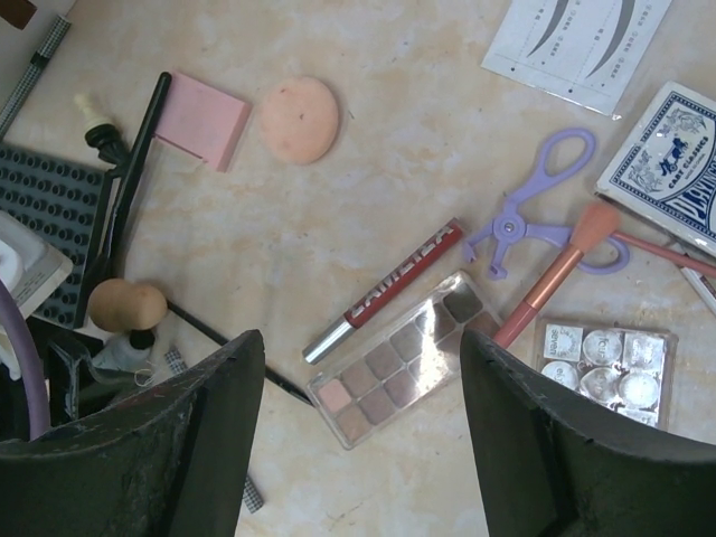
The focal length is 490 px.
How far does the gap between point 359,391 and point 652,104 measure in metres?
0.235

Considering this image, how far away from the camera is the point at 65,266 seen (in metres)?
0.238

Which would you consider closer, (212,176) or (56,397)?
(56,397)

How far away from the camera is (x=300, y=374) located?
1.091 feet

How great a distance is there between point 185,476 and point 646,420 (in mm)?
255

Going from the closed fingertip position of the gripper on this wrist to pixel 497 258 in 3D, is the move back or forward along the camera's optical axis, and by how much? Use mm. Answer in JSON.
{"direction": "forward", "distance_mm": 121}

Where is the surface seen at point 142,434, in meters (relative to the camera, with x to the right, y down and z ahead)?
(-0.032, 0.025, 0.073)

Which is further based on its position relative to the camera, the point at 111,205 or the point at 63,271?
the point at 111,205

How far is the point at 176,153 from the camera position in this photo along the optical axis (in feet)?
1.200

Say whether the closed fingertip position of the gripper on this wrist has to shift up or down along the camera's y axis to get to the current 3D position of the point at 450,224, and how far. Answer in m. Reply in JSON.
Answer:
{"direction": "up", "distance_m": 0.048}

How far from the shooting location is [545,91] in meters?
0.281

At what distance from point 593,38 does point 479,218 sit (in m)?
0.120

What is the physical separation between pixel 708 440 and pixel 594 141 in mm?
176

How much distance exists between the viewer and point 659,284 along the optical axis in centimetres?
26.1

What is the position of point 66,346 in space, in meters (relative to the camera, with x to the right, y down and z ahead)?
(-0.157, 0.042, 0.264)

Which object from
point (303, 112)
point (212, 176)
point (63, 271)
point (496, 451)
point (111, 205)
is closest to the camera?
point (496, 451)

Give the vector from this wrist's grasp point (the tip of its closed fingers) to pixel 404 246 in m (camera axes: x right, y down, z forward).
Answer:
(0.028, -0.035, 0.160)

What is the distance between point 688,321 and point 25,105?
1.695ft

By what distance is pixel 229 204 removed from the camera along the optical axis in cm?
35.0

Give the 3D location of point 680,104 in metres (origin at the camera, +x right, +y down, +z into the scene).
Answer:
(0.167, -0.085, 0.242)

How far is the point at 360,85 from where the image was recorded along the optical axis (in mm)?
319

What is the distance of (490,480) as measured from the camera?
0.364 ft

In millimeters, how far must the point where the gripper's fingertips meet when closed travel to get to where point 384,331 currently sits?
163

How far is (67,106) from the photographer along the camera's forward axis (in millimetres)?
401

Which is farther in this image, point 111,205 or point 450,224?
point 111,205

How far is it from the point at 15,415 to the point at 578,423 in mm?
282

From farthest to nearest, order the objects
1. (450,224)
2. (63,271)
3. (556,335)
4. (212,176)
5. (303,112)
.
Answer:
(212,176) > (303,112) > (450,224) > (556,335) > (63,271)
